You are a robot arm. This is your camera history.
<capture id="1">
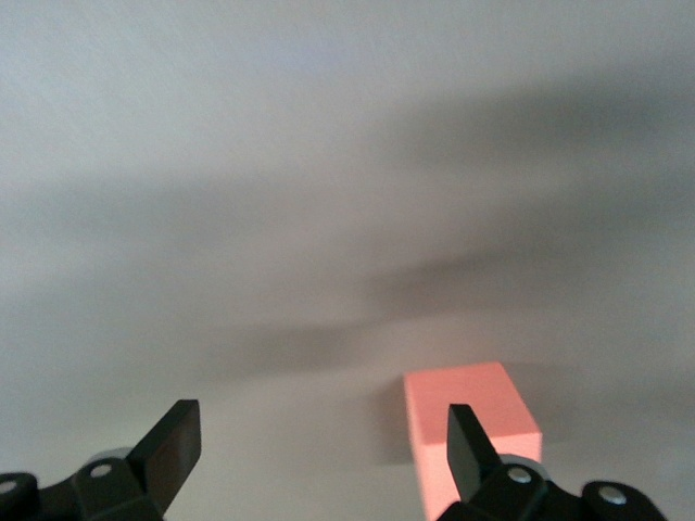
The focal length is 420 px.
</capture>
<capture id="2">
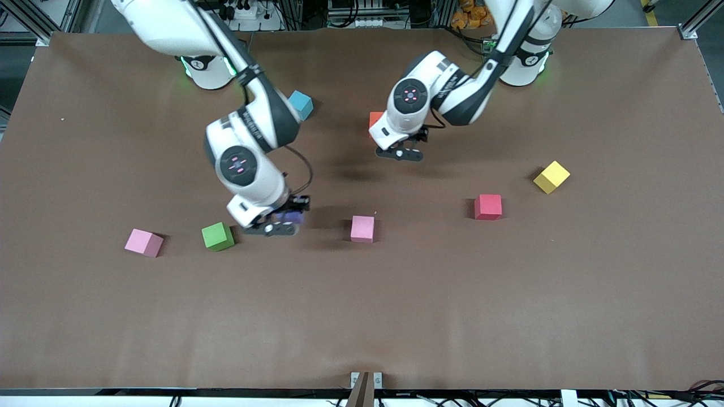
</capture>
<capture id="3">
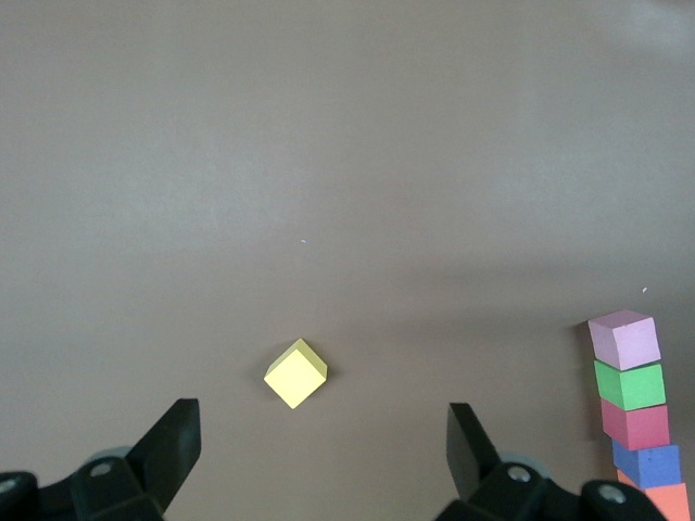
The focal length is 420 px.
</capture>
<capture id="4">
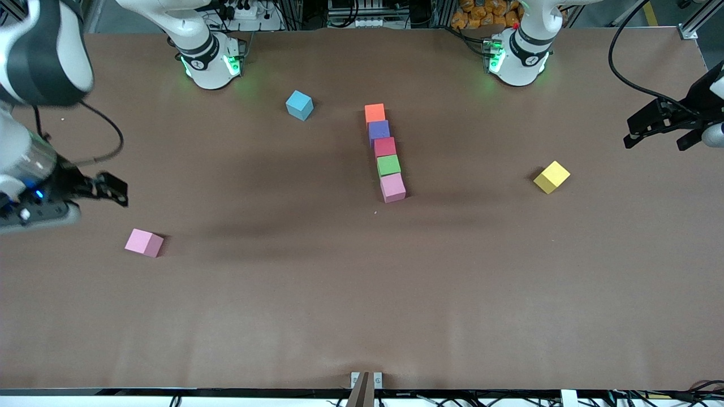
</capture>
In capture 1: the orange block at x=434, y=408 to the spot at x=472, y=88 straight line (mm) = 161
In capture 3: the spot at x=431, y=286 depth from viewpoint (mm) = 633
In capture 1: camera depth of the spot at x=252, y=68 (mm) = 190
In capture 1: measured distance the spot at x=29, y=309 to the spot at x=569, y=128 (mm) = 307
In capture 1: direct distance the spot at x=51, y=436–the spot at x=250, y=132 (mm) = 246
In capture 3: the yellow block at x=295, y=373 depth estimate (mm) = 579
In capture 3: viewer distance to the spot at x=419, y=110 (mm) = 609
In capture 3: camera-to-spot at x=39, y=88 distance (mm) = 593
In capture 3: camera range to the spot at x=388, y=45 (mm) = 600
